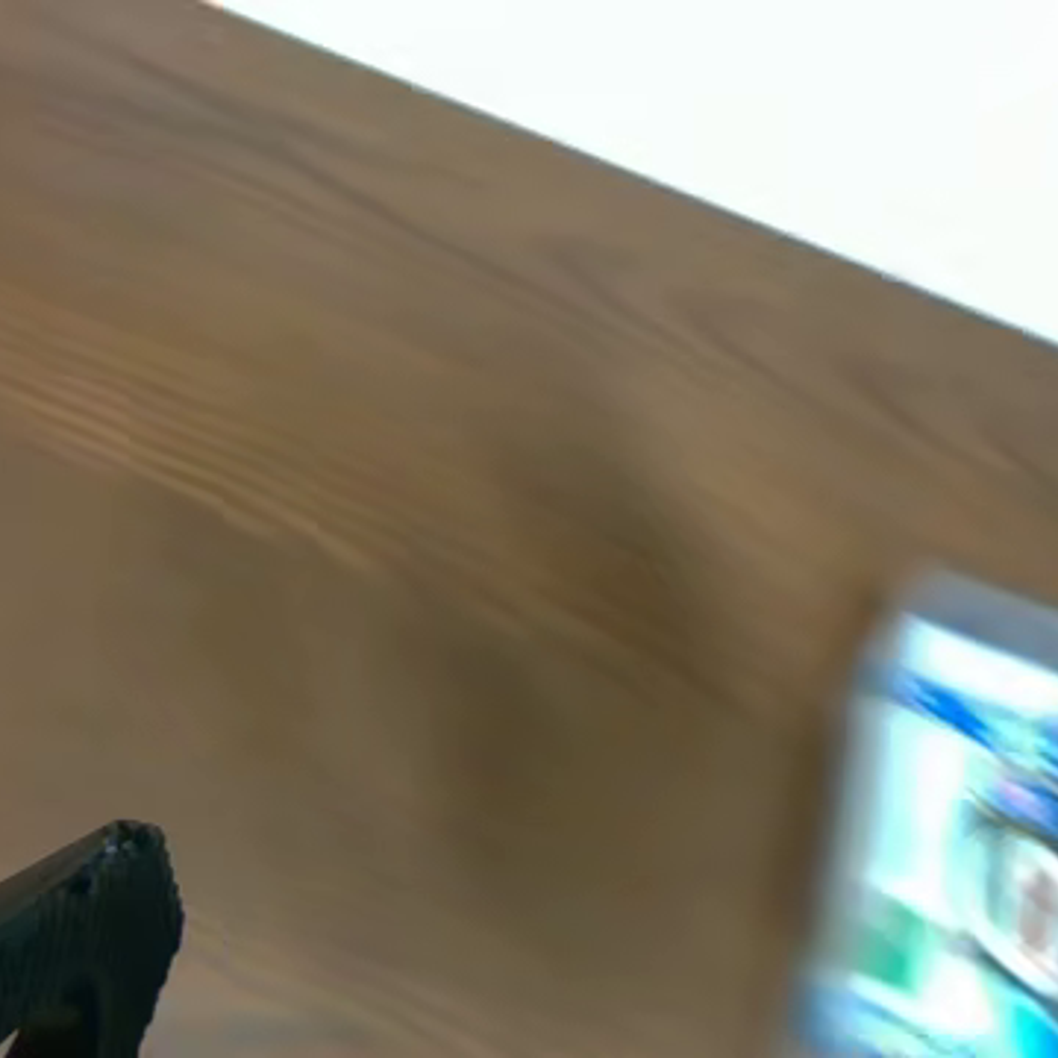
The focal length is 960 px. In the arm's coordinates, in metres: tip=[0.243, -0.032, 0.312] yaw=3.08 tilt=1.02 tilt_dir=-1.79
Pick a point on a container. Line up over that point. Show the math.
Container: pixel (994, 824)
Going straight down, the gripper lands at: (398, 1041)
Gap right in the image ~ 0.239 m
Gap up in the image ~ 0.084 m
Image right, in the arm's axes = (cos(yaw), sin(yaw)) = (cos(3.08), sin(3.08)) = (-0.998, 0.062)
Image up, in the arm's axes = (-sin(yaw), cos(yaw)) = (-0.062, -0.998)
Move = gap right * image right + gap up * image up = 0.239 * (-0.998, 0.062) + 0.084 * (-0.062, -0.998) = (-0.244, -0.069) m
New position = tip + move = (0.243, -0.032) + (-0.244, -0.069) = (-0.001, -0.101) m
Length of the move = sqrt((-0.244)**2 + (-0.069)**2) = 0.254 m
Already lined up (within 0.02 m)? 0.254 >= 0.02, so no
